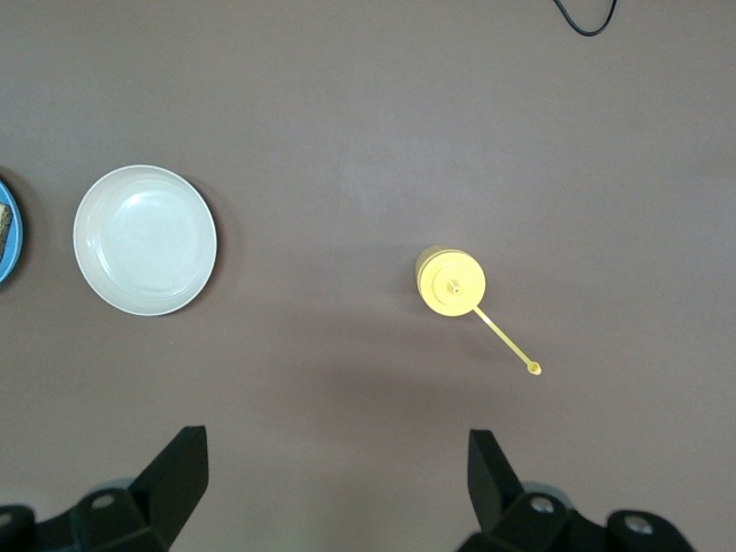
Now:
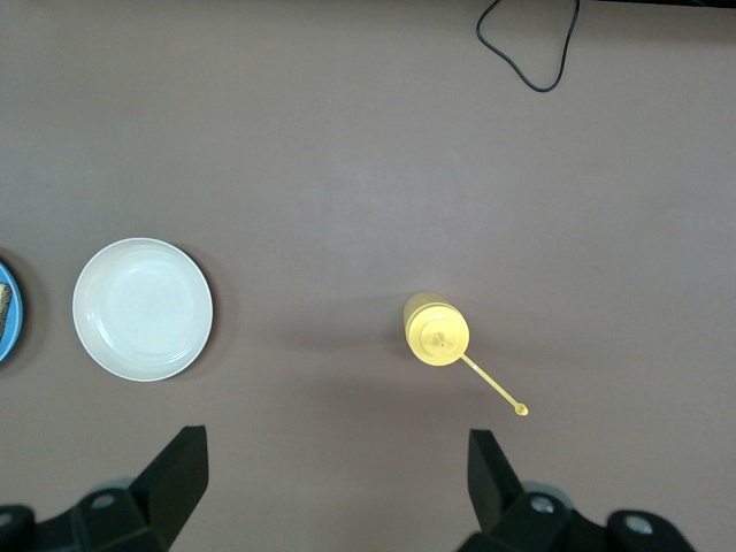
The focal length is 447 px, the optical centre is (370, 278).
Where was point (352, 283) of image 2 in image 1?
[364, 229]
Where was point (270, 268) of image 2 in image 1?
[280, 207]
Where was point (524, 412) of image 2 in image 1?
[537, 371]
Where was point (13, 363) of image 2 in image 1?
[12, 287]
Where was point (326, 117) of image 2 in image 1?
[349, 49]
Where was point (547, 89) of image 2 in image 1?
[594, 32]
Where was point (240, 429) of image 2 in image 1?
[238, 372]
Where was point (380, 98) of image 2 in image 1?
[409, 31]
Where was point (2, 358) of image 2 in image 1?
[1, 280]
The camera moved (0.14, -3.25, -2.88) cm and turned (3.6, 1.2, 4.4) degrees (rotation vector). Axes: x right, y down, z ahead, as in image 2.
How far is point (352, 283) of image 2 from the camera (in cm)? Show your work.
In image 1: (364, 229)
Lens distortion: small
Without the rotation = (364, 229) rotated by (-3.6, -1.2, -4.4) degrees = (352, 258)
Shift in y = 258 − 283 = -25 px
Pixels from centre = 258 − 278 = -20 px
Depth = (focal length × move down − pixels from centre × move ahead) ÷ shift = (447 × (-3.25) − (-20) × (-2.88)) ÷ (-25) = (-1452.75 − 57.6) ÷ (-25) = -1510.35 ÷ (-25) = 60.4 cm
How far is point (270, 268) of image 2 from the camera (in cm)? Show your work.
In image 1: (280, 207)
Lens distortion: small
Without the rotation = (280, 207) rotated by (-3.6, -1.2, -4.4) degrees = (267, 243)
Shift in y = 243 − 268 = -25 px
Pixels from centre = 243 − 278 = -35 px
Depth = (focal length × move down − pixels from centre × move ahead) ÷ shift = (447 × (-3.25) − (-35) × (-2.88)) ÷ (-25) = (-1452.75 − 100.8) ÷ (-25) = -1553.55 ÷ (-25) = 62.1 cm
